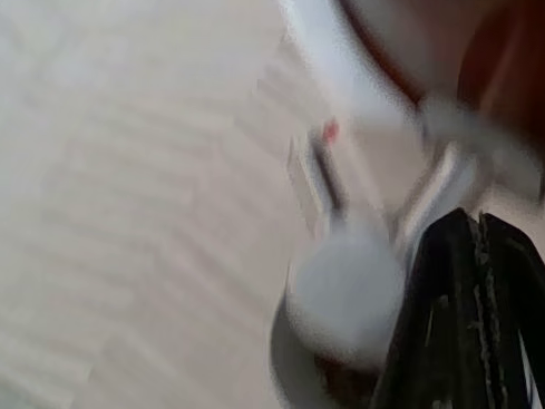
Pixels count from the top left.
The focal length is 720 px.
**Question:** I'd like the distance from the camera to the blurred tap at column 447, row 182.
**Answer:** It's about 15.1 centimetres away.

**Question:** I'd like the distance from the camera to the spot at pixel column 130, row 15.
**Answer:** It's about 49.6 centimetres away.

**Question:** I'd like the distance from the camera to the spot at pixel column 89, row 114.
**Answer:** It's about 48.4 centimetres away.

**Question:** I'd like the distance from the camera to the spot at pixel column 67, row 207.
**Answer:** It's about 47.0 centimetres away.

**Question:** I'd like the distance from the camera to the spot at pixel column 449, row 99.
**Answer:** It's about 15.9 centimetres away.

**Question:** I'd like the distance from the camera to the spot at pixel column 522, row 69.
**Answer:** It's about 13.3 centimetres away.

